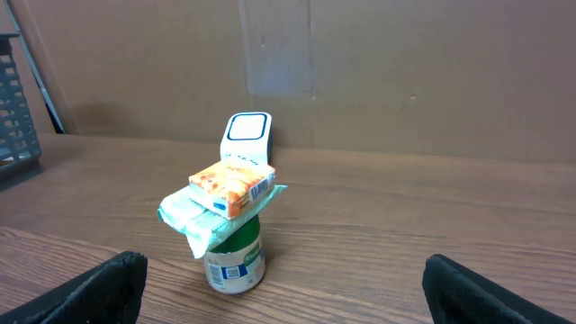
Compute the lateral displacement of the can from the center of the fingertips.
Roughly 5.1 cm to the left.
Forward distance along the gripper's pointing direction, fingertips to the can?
15.1 cm in the pointing direction.
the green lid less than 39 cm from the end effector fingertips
yes
